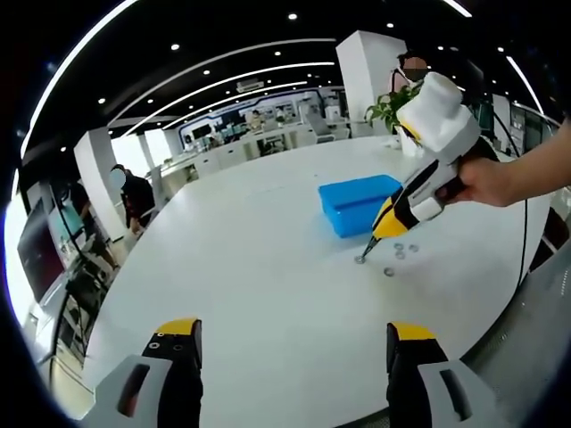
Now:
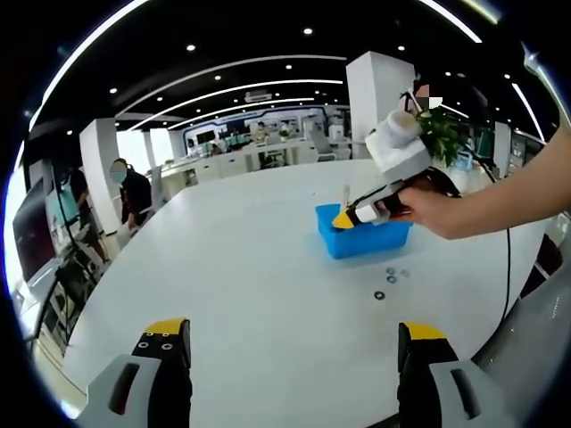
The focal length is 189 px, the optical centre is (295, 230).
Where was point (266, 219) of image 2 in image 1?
[269, 205]
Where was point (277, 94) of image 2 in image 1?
[268, 81]
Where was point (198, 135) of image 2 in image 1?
[194, 131]
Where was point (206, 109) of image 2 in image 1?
[199, 104]
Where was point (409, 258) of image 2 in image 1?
[417, 232]
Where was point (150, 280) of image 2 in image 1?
[159, 279]
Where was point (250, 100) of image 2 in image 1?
[242, 90]
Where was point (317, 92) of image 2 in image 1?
[309, 75]
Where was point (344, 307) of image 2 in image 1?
[355, 286]
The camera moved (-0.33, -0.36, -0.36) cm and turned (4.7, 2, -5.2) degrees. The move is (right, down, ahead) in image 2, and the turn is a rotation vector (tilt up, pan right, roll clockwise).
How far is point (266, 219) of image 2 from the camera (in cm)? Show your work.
Match in image 1: (269, 205)
Lens distortion: small
Corrected for the turn = (269, 205) rotated by (-4.7, -2, 5.2) degrees = (264, 218)
Disparity in x = 264 - 266 = -2 px, too small to triangulate
Depth by eye ≈ 48.6 cm
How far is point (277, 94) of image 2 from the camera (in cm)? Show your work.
Match in image 1: (268, 81)
Lens distortion: too large to triangulate
Depth by eye ≈ 445.1 cm
